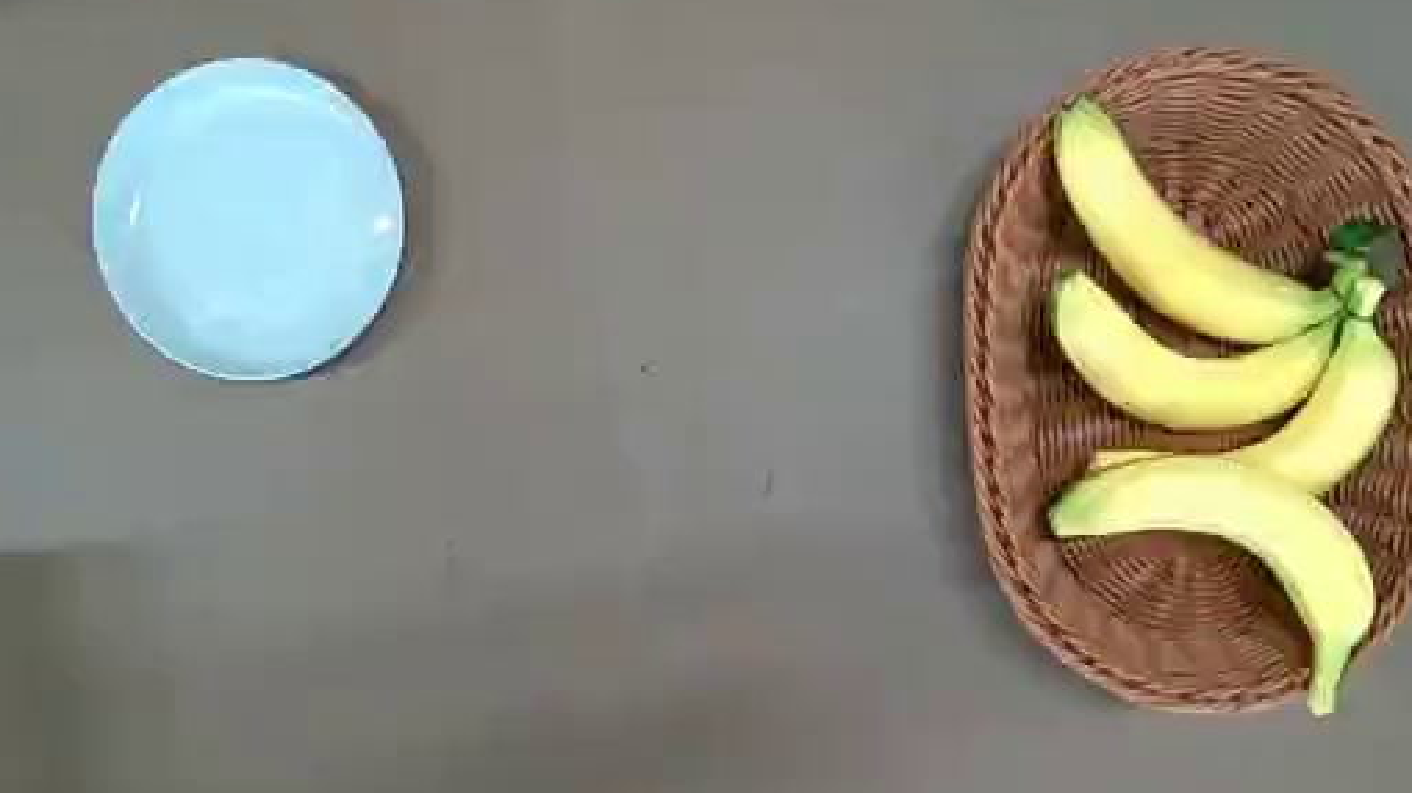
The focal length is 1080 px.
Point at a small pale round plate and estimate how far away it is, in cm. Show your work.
Pixel: (251, 184)
Endpoints: (248, 59), (248, 378)
Apparent size = 378 − 59 = 319 px
Physical size ≈ 18.7 cm
Distance from the camera = focal length × physical size / apparent size = 1080 × 18.7 / 319 = 63.3 cm
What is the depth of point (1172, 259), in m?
0.56
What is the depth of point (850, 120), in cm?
62.5
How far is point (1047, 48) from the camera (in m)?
0.62
